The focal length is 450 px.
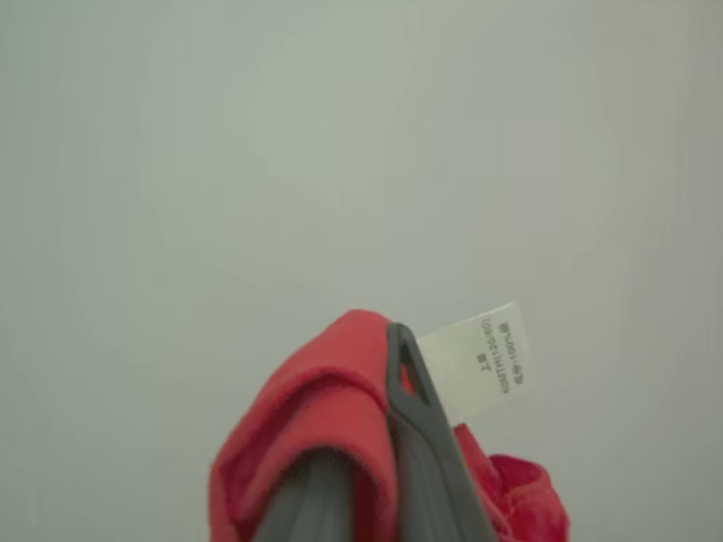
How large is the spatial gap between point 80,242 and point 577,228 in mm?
607

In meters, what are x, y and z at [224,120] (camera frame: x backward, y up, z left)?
(-0.501, 0.163, 0.149)

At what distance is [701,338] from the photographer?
69.5 centimetres

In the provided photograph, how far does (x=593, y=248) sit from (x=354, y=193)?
35.7 cm

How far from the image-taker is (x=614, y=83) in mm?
633

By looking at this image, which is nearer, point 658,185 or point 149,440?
point 149,440

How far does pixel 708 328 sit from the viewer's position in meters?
0.701

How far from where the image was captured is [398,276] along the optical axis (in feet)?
1.768

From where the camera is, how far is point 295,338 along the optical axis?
0.511m

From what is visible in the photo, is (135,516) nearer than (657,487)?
Yes

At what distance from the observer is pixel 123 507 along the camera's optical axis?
44.3cm

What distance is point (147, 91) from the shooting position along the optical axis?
0.478m

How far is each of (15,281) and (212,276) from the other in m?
0.179

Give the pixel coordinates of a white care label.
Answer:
(481, 361)

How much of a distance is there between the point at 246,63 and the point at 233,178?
0.128m

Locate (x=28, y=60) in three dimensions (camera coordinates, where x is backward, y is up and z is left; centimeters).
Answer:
(-44.5, 20.3, 32.2)

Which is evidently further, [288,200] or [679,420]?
[679,420]

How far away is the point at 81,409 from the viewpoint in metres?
0.439
